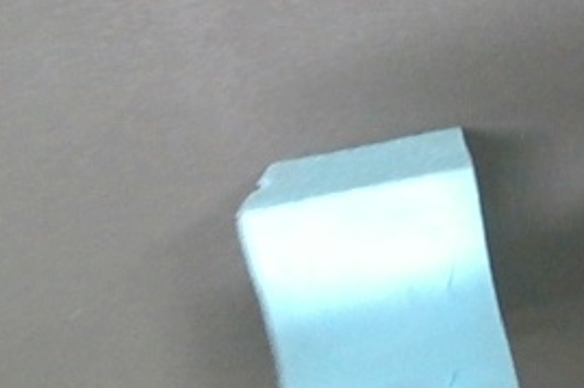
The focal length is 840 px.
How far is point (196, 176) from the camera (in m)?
0.25
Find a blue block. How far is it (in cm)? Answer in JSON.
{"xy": [365, 248], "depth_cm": 19.7}
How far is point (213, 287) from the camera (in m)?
0.26
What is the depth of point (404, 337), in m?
0.20
